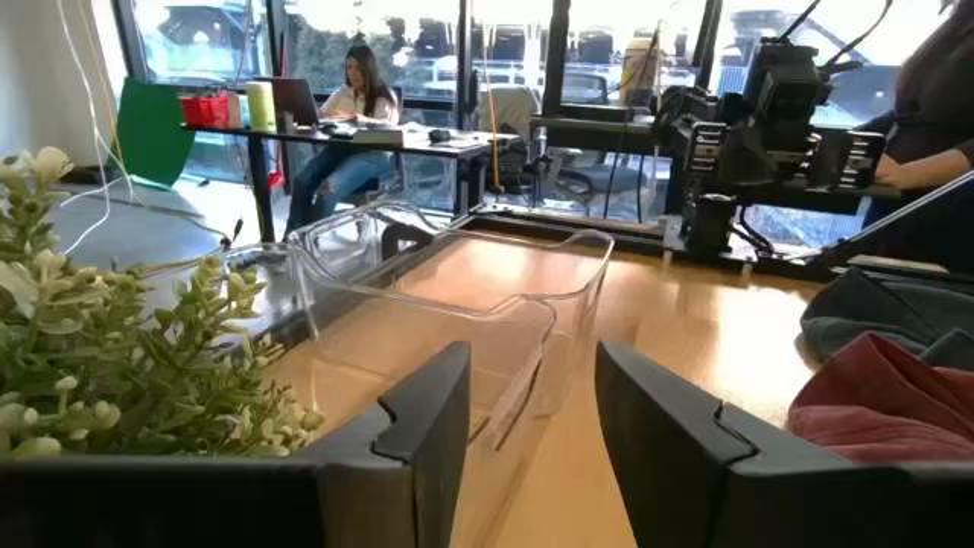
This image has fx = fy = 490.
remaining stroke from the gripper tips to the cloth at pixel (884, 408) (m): 0.195
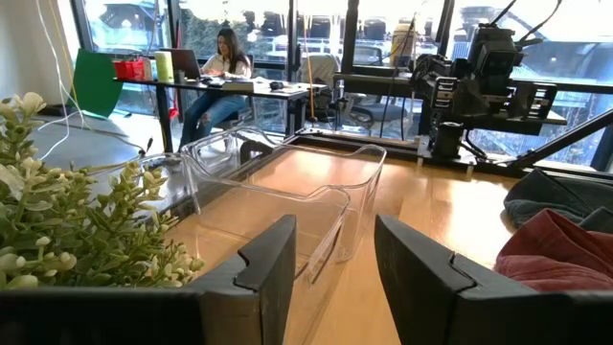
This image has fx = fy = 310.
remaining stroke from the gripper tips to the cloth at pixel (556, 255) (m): 0.185
